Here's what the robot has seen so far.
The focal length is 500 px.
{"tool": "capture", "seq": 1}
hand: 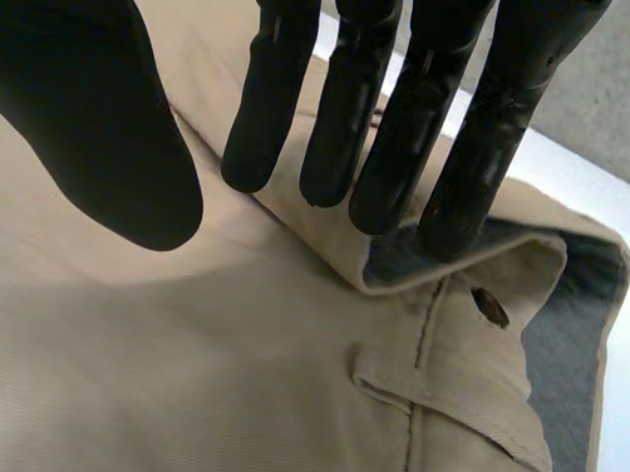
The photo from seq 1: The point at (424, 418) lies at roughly 6.4 inches from the camera.
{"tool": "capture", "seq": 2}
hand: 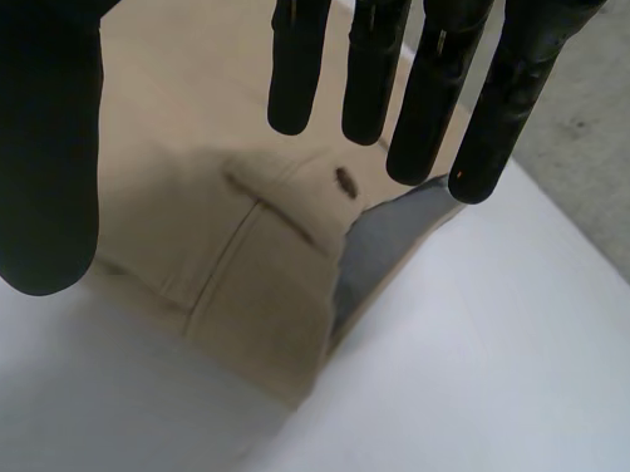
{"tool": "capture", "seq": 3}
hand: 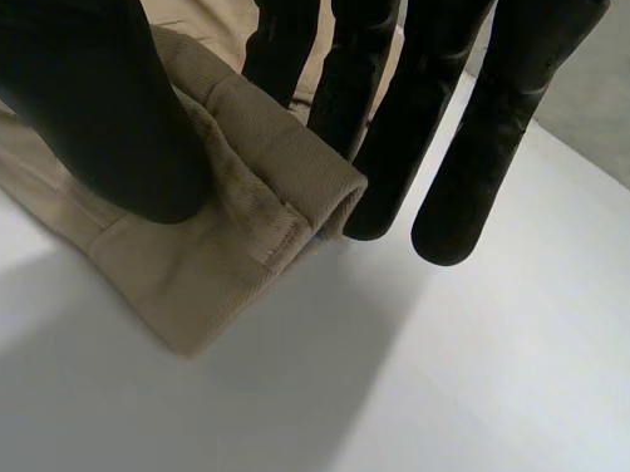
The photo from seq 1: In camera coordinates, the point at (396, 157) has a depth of 5.3 inches.
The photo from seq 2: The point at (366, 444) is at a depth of 7.0 inches.
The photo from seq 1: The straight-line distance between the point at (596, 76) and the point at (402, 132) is 19.8 inches.
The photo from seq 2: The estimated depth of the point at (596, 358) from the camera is 14.0 inches.
